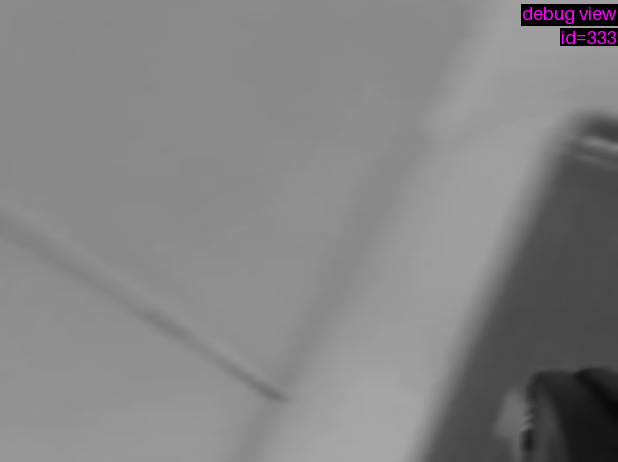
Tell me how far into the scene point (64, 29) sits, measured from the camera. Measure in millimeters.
around 416 mm
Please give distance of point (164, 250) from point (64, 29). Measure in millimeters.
around 161 mm
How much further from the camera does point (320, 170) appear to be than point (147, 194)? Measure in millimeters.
around 117 mm
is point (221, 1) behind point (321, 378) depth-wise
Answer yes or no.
no
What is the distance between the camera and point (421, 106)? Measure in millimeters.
around 675 mm
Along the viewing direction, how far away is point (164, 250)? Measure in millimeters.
around 496 mm
